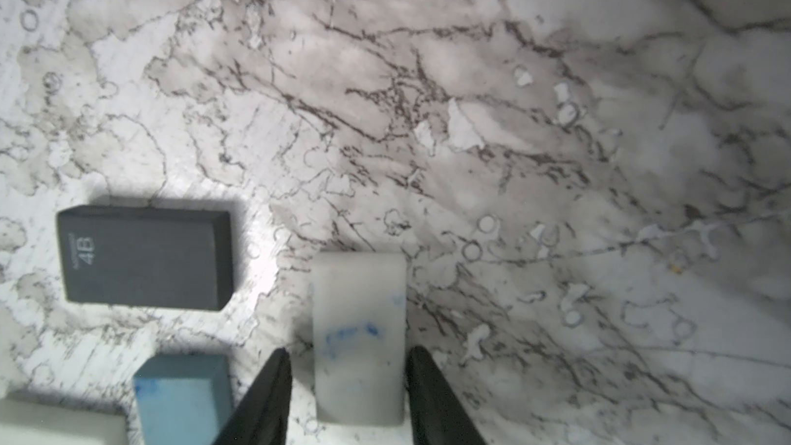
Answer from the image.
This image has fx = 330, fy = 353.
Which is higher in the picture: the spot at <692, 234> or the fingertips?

the spot at <692, 234>

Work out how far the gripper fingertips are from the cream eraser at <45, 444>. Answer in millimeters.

99

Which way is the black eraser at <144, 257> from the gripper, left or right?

left

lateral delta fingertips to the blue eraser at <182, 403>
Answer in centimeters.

left: 5.0

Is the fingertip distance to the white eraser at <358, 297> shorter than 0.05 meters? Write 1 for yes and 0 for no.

1

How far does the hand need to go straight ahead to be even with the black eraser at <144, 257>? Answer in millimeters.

9

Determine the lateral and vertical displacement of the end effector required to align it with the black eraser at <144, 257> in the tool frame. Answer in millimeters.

left: 57 / up: 31

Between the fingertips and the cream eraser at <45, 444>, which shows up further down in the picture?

the cream eraser at <45, 444>

